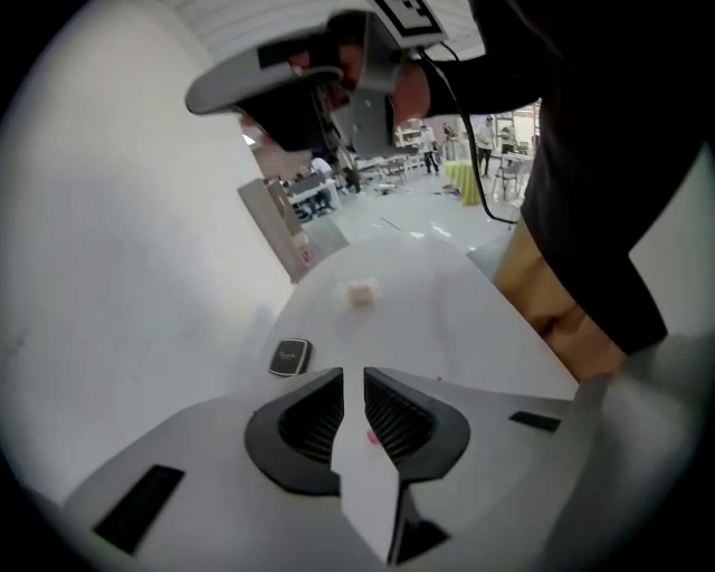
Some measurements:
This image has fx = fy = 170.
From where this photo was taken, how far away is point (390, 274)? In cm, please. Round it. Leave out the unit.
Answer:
36
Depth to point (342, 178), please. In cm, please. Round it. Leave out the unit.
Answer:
434
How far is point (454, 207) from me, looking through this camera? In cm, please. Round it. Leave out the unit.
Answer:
235
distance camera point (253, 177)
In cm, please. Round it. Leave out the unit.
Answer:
99
